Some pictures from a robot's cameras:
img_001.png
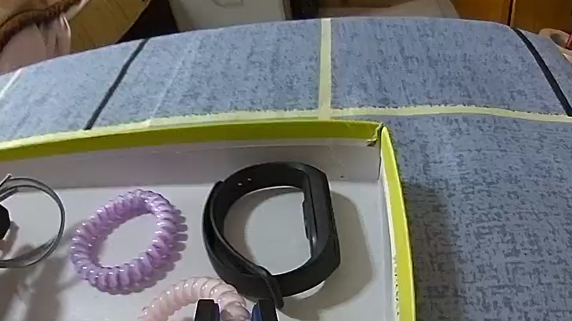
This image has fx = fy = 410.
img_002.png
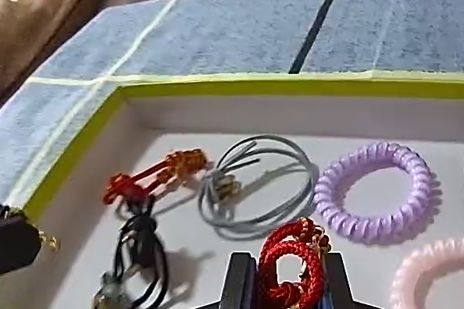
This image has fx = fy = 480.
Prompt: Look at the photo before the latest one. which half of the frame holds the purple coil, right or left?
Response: Left

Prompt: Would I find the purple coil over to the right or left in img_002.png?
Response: Right

